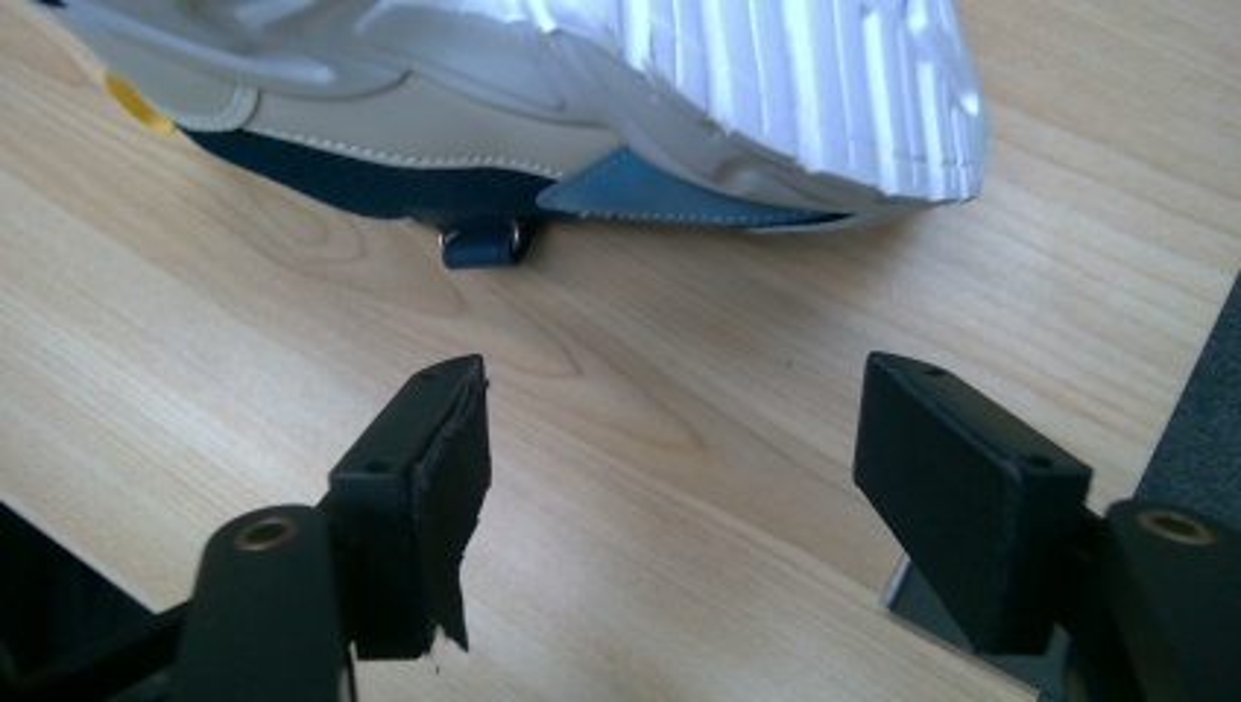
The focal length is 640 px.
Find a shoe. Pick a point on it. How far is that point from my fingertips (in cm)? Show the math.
Where the fingertips would meet: pixel (669, 399), depth ≈ 11.2 cm
Shoe: pixel (472, 115), depth ≈ 12.5 cm
Forward = object depth - fingertip depth = 12.5 - 11.2 = 1.3 cm
Right of the fingertips ≈ -3.8 cm
Down from the fingertips ≈ -5.5 cm
Straight-line distance = √(forward² + right² + down²) = √(1.3² + (-3.8)² + (-5.5)²) = 6.8 cm
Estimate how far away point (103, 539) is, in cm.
18.3
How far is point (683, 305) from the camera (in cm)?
18.0
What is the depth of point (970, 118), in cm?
14.5
